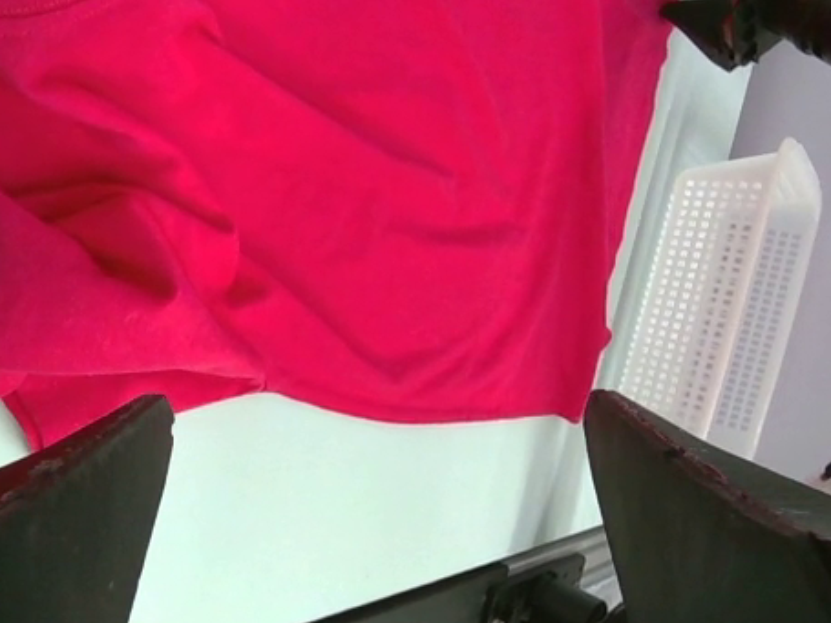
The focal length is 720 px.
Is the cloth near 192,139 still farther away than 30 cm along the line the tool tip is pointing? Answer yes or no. no
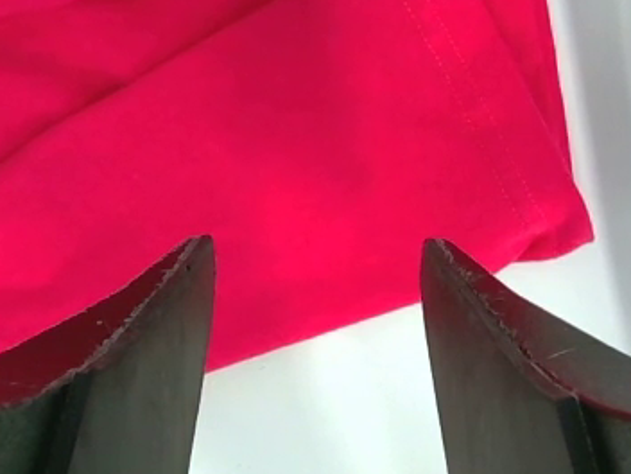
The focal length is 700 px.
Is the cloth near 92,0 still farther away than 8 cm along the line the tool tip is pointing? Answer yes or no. yes
